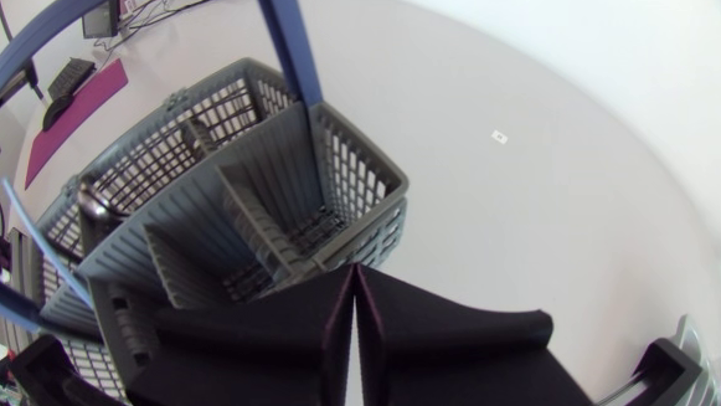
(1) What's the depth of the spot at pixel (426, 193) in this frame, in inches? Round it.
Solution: Around 10 inches.
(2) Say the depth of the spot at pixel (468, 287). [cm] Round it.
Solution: Around 21 centimetres.
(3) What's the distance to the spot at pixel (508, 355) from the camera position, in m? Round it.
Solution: Around 0.04 metres.
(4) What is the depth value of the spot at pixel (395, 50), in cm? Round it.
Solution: Around 38 centimetres.
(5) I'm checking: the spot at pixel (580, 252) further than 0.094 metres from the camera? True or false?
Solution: True.
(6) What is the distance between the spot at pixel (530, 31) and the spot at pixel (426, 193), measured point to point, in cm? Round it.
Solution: Around 41 centimetres.
